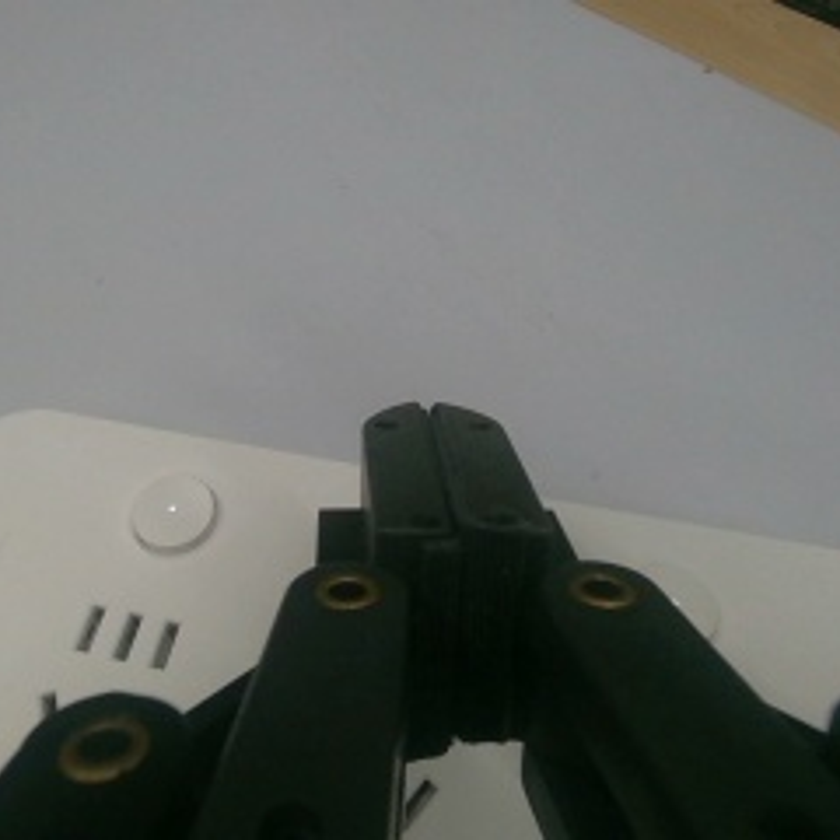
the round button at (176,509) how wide 1.4 cm
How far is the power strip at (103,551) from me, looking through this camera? 12.8 cm
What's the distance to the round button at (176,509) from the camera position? 13.1 cm
